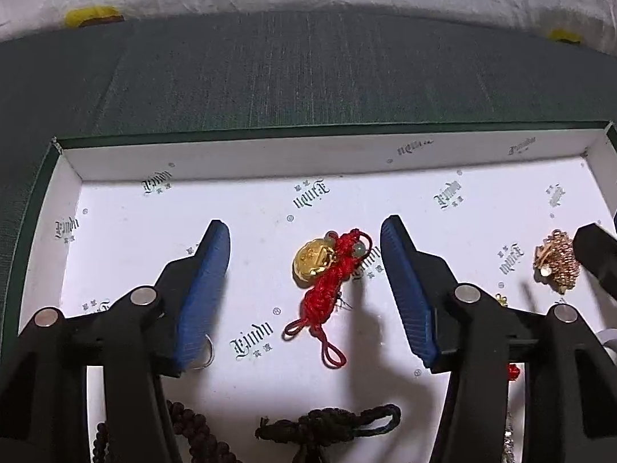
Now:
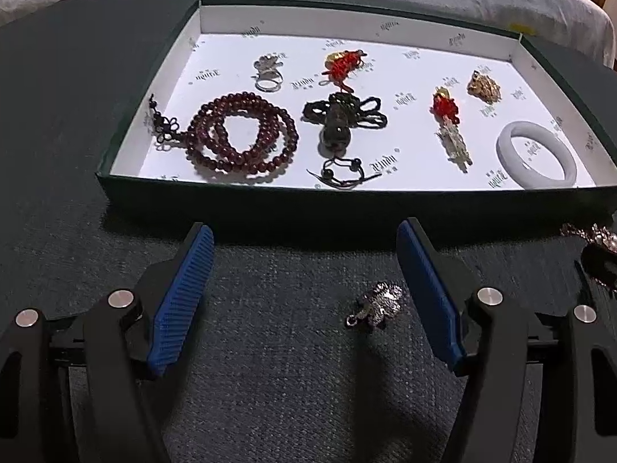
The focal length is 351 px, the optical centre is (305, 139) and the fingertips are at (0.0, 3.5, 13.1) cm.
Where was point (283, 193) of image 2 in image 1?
out of view
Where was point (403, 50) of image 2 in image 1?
[436, 185]
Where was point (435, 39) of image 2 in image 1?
[488, 150]
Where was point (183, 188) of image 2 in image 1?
out of view
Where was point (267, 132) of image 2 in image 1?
out of view
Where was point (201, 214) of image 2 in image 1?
out of view
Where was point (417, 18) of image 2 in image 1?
[457, 130]
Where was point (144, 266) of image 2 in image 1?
out of view
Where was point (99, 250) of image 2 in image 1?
out of view
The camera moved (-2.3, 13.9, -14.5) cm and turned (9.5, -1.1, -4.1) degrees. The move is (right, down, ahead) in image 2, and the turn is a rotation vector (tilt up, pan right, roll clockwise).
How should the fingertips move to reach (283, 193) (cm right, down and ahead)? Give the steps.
In image 1: out of view, so can't triangulate
Depth by eye ~ 13.8 cm
Right of the camera = (x - centre x) * depth / focal length = (283 - 305) * 13.8 / 351 = -0.9 cm
Down from the camera = (y - centre y) * depth / focal length = (193 - 139) * 13.8 / 351 = 2.1 cm
From the fingertips = (right, down, depth) - fingertips = (-0.9, 2.1, 13.8) - (0.0, 3.5, 13.1) = (-0.9, -1.4, 0.7) cm
Between the fingers? maybe
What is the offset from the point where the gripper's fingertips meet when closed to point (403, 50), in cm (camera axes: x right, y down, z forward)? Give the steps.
In image 1: (436, 185)
Lens distortion: small
Without the rotation = (436, 185) rotated by (-9.5, 1.1, 4.1) degrees = (443, 257)
Shift in y = 257 - 50 = 207 px
Pixels from centre = 257 - 139 = 118 px
Depth = (focal length * move down - pixels from centre * move ahead) / shift = (351 * 13.9 - 118 * (-14.5)) / 207 = (4878.9 - (-1711)) / 207 = 6589.9 / 207 = 31.8 cm
Right of the camera ~ 9.4 cm
Down from the camera ~ -8.5 cm
From the fingertips = (right, down, depth) - fingertips = (9.4, -8.5, 31.8) - (0.0, 3.5, 13.1) = (9.4, -12.0, 18.7) cm
Between the fingers? no
